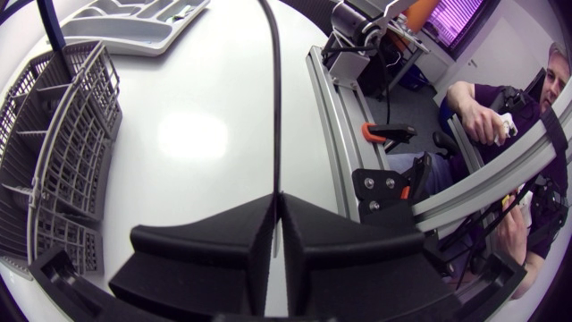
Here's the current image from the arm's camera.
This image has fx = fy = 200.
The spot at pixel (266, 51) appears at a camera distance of 37.9cm.
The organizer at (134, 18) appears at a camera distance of 26.6cm.
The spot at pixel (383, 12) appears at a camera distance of 23.3cm.
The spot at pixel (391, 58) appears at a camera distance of 136.7cm.
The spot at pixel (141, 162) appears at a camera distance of 19.8cm.
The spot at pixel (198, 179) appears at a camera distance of 21.2cm.
